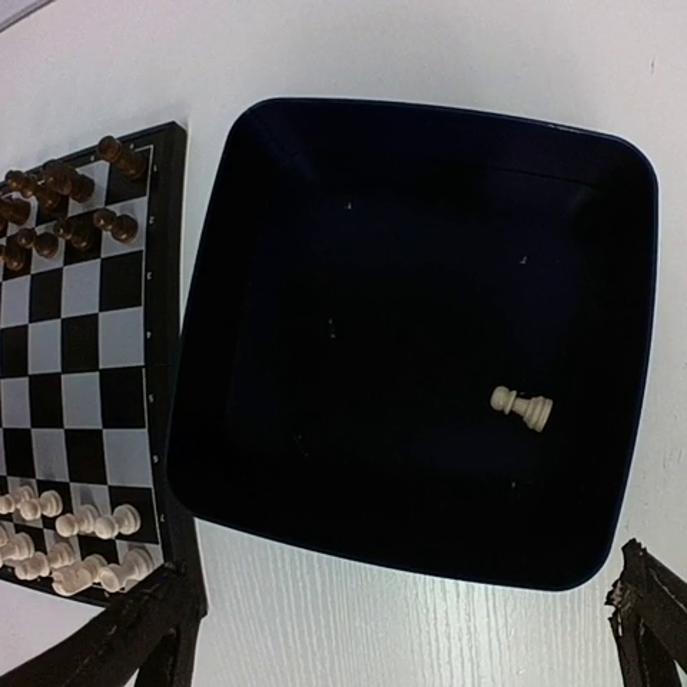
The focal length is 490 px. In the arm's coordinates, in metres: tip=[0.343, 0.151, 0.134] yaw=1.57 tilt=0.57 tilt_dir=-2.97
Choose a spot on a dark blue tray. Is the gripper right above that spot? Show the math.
Dark blue tray: pixel (405, 258)
Spot straight below the gripper: (435, 480)
Error right in the image ≈ -0.012 m
Error up in the image ≈ 0.107 m
Image right, in the arm's axes = (cos(yaw), sin(yaw)) = (cos(1.57), sin(1.57)) = (0.001, 1.000)
Image up, in the arm's axes = (-sin(yaw), cos(yaw)) = (-1.000, 0.001)
Move = error right × image right + error up × image up = -0.012 × (0.001, 1.000) + 0.107 × (-1.000, 0.001) = (-0.107, -0.012) m
Target = tip + move = (0.343, 0.151) + (-0.107, -0.012) = (0.236, 0.139) m
Length of the move = √((-0.107)² + (-0.012)²) = 0.108 m
Lined up (within 0.02 m)? 0.108 ≥ 0.02, so no
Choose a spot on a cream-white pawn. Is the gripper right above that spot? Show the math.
Cream-white pawn: pixel (533, 408)
Spot straight below the gripper: (435, 480)
Error right in the image ≈ 0.045 m
Error up in the image ≈ 0.034 m
Image right, in the arm's axes = (cos(yaw), sin(yaw)) = (cos(1.57), sin(1.57)) = (0.001, 1.000)
Image up, in the arm's axes = (-sin(yaw), cos(yaw)) = (-1.000, 0.001)
Move = error right × image right + error up × image up = 0.045 × (0.001, 1.000) + 0.034 × (-1.000, 0.001) = (-0.034, 0.045) m
Target = tip + move = (0.343, 0.151) + (-0.034, 0.045) = (0.309, 0.196) m
Length of the move = √((-0.034)² + 0.045²) = 0.056 m
Lined up (within 0.02 m)? 0.056 ≥ 0.02, so no
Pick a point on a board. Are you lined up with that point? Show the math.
Board: pixel (67, 339)
Spot straight below the gripper: (435, 480)
Error right in the image ≈ -0.208 m
Error up in the image ≈ 0.071 m
Image right, in the arm's axes = (cos(yaw), sin(yaw)) = (cos(1.57), sin(1.57)) = (0.001, 1.000)
Image up, in the arm's axes = (-sin(yaw), cos(yaw)) = (-1.000, 0.001)
Move = error right × image right + error up × image up = -0.208 × (0.001, 1.000) + 0.071 × (-1.000, 0.001) = (-0.071, -0.208) m
Target = tip + move = (0.343, 0.151) + (-0.071, -0.208) = (0.272, -0.057) m
Length of the move = √((-0.071)² + (-0.208)²) = 0.220 m
Lined up (within 0.02 m)? 0.220 ≥ 0.02, so no
